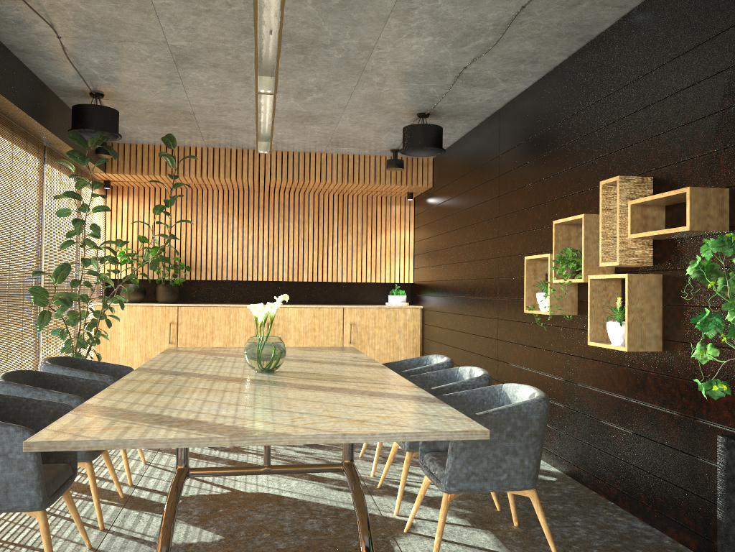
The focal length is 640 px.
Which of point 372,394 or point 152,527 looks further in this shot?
point 152,527

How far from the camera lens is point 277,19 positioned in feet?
10.7

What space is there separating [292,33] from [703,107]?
2966 mm

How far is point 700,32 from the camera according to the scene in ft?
12.3

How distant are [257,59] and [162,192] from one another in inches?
261

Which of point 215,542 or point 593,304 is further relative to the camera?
point 593,304

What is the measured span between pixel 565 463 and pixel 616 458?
0.79m

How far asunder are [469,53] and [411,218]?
537 cm

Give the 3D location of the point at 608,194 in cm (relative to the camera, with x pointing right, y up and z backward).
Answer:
(165, 56, -435)

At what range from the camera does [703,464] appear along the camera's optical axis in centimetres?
366

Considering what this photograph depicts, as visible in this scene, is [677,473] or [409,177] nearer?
[677,473]

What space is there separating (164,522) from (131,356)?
6914 mm

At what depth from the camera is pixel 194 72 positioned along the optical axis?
5.89 metres

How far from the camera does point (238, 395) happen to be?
3443mm

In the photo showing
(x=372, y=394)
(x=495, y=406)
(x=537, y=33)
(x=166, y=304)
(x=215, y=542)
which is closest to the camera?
(x=372, y=394)

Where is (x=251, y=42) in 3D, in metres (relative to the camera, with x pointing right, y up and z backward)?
(-0.93, 1.88, -5.13)

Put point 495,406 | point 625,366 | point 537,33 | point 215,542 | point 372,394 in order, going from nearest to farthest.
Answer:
point 372,394
point 215,542
point 495,406
point 625,366
point 537,33

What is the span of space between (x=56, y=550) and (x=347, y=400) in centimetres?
193

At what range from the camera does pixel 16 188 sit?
6204 millimetres

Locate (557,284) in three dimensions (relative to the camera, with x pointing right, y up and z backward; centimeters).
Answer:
(143, -6, -481)

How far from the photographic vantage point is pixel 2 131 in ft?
19.2

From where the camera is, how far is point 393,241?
1055 centimetres

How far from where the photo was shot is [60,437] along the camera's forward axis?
2.44 m
